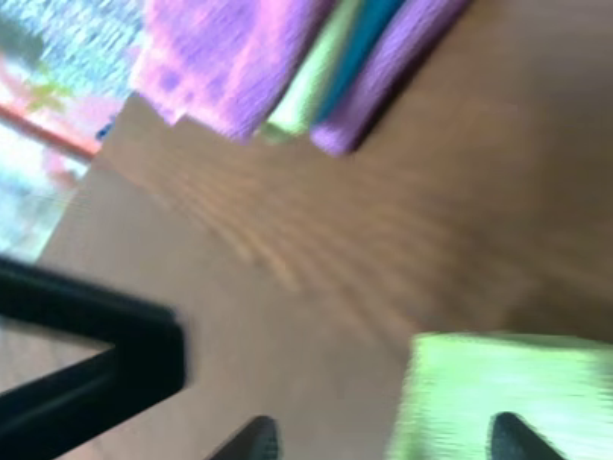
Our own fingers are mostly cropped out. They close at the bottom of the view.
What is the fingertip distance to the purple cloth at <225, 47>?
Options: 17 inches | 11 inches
11 inches
